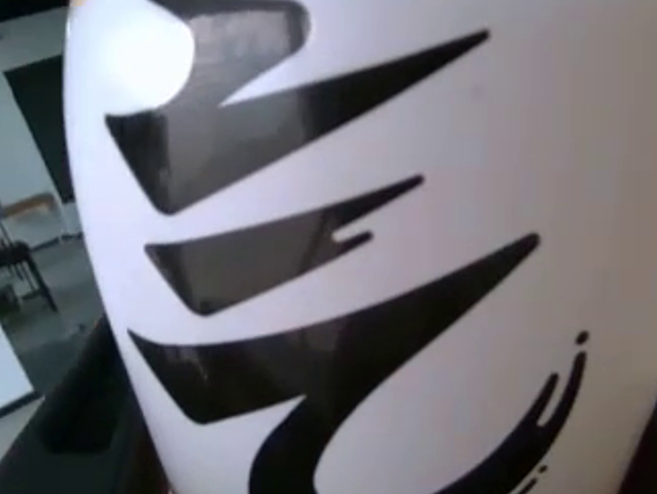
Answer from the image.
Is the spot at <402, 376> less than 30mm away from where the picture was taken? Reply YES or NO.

NO.

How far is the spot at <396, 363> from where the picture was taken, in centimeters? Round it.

6cm.

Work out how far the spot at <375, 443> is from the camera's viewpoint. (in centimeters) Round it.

7cm.

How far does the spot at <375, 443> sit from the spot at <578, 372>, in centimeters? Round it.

2cm.

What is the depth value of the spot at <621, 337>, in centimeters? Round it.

7cm.

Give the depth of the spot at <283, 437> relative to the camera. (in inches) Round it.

3in.

